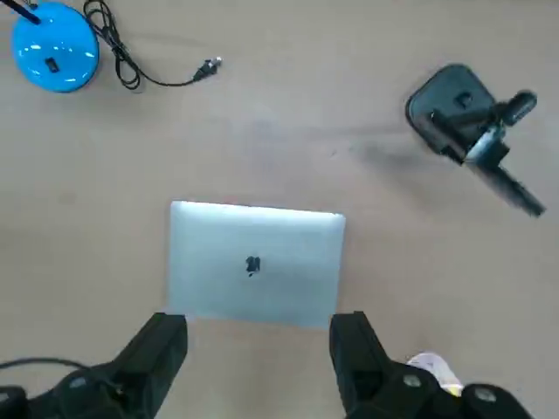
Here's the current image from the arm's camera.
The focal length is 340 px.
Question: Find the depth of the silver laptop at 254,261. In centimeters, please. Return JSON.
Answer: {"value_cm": 59.9}

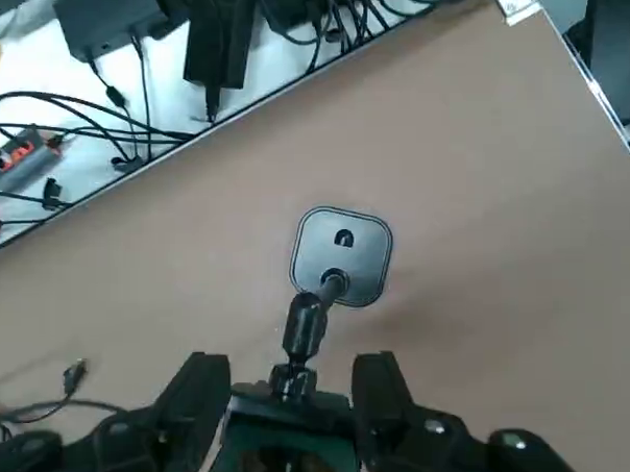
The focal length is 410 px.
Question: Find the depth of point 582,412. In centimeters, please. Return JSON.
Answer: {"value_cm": 49.9}

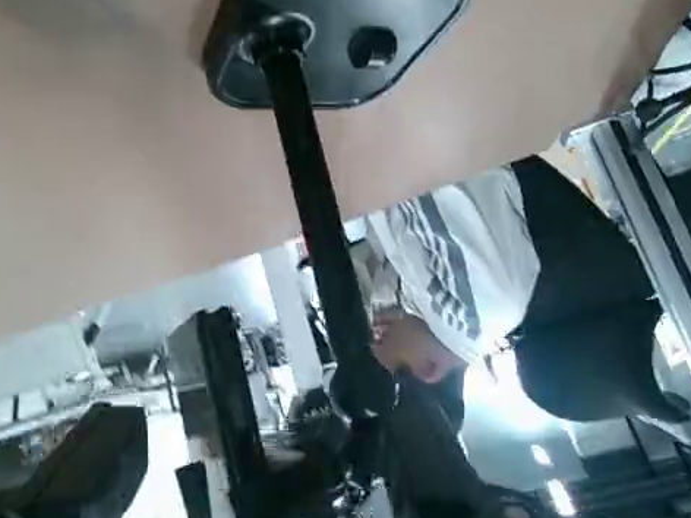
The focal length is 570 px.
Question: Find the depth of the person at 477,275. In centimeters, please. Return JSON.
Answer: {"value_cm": 89.2}

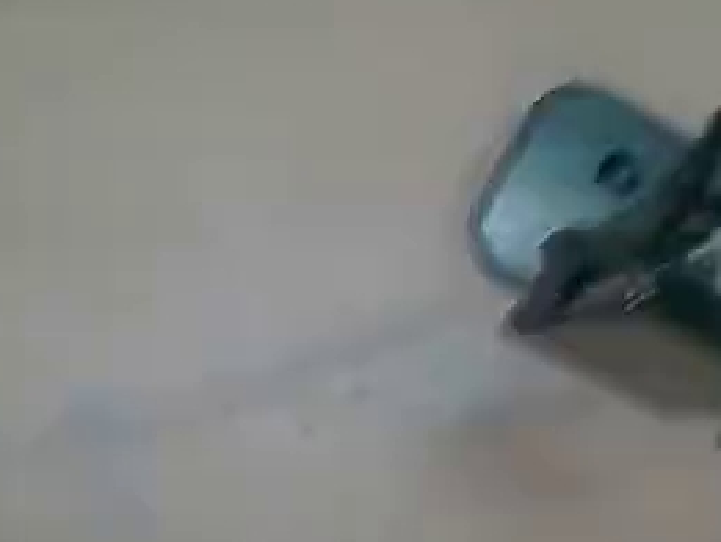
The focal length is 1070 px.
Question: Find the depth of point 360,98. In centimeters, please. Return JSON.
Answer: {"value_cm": 64.0}

